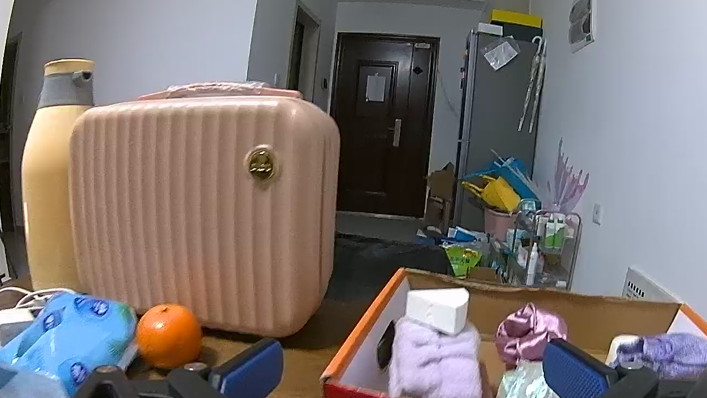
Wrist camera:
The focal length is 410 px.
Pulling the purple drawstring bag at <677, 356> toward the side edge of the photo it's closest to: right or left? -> Right.
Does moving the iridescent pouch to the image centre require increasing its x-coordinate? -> No.
